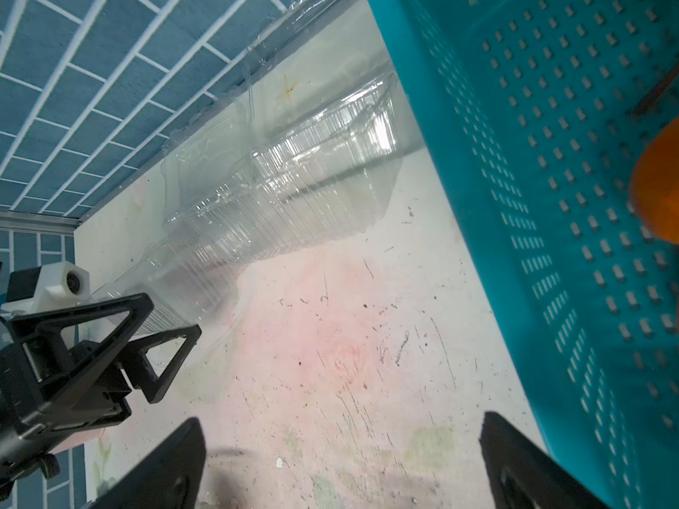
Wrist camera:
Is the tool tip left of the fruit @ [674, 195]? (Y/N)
Y
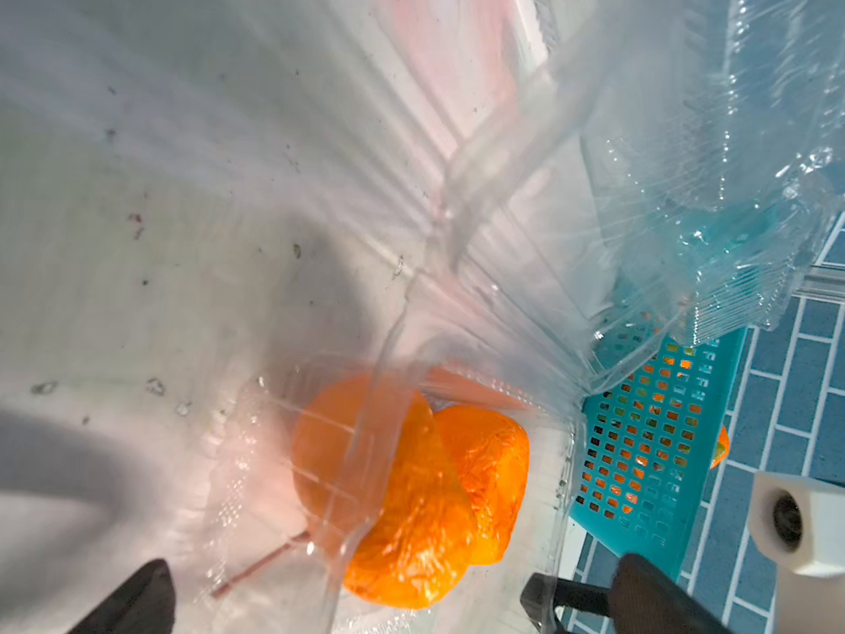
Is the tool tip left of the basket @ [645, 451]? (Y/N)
Y
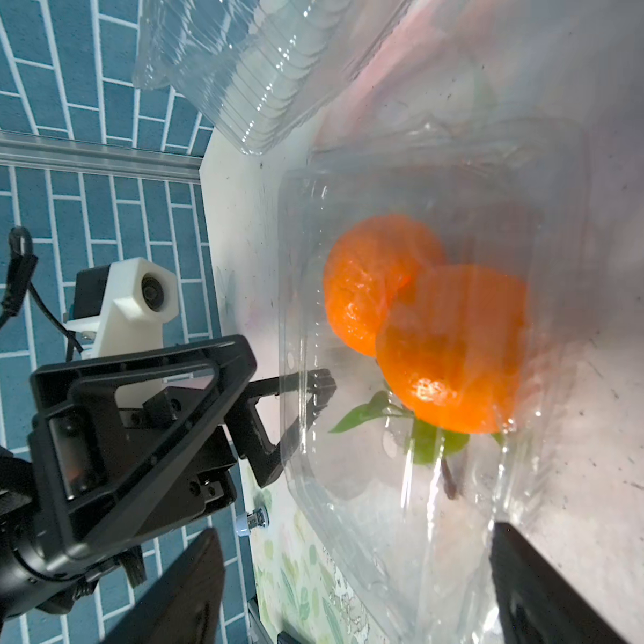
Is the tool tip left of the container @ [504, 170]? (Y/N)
Y
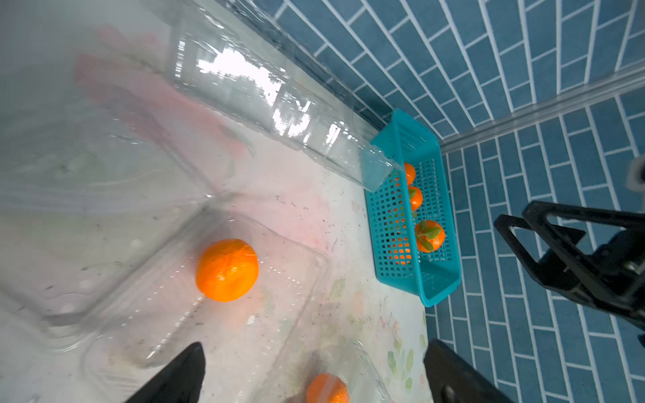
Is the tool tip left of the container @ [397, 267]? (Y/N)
Y
